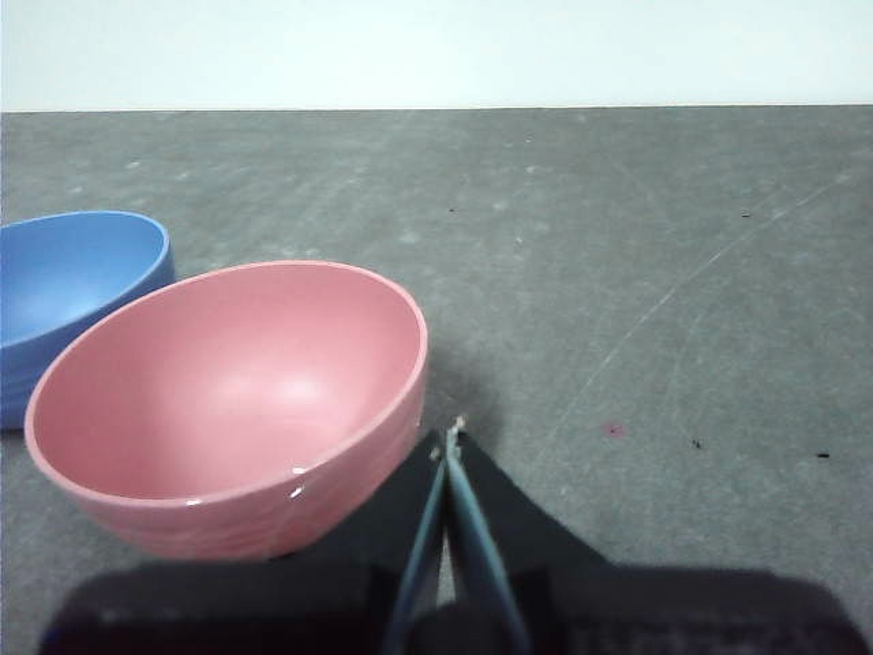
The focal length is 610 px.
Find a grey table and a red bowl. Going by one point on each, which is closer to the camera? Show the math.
Grey table: at (614, 246), depth ≈ 44.7 cm
Red bowl: at (233, 411), depth ≈ 28.6 cm
Comparison: 28.6 < 44.7
Closer: red bowl
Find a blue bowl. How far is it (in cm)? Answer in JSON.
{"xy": [68, 292], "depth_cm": 38.2}
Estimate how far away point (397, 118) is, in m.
0.751
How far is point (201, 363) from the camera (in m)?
0.285
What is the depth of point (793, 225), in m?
0.453
